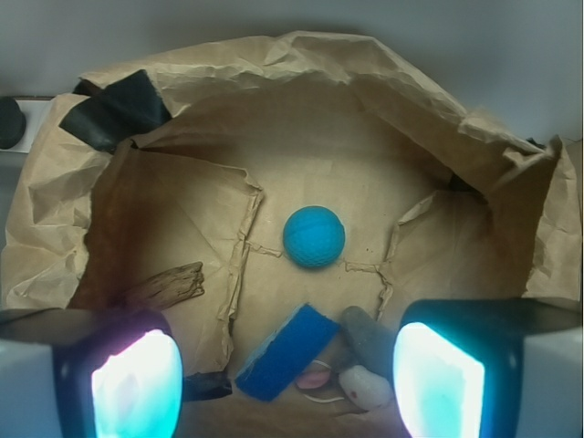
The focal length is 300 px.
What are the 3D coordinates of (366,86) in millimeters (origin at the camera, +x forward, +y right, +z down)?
(158, 47, -73)

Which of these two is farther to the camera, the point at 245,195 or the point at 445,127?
the point at 245,195

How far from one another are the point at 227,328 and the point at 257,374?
3.6 cm

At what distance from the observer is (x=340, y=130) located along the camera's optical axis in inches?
8.45

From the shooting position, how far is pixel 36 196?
0.355 ft

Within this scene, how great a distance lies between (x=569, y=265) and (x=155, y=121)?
188 millimetres

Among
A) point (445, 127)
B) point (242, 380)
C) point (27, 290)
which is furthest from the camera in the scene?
point (242, 380)

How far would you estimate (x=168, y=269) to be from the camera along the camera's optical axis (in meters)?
0.211

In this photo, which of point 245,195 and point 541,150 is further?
point 245,195

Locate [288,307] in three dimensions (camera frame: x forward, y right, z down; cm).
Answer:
(21.4, 0.8, 6.0)

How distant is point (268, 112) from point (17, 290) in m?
0.167

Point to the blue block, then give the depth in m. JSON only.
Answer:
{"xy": [287, 352], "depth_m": 0.197}

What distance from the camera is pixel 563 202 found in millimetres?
116

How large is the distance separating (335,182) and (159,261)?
0.140m

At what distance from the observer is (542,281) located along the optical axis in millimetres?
118

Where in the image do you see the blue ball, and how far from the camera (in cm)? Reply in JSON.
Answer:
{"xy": [315, 237], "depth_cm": 19.3}

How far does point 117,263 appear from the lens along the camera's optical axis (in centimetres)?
20.9

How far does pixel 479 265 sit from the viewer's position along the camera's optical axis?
8.25 inches

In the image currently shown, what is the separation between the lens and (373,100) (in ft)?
0.554
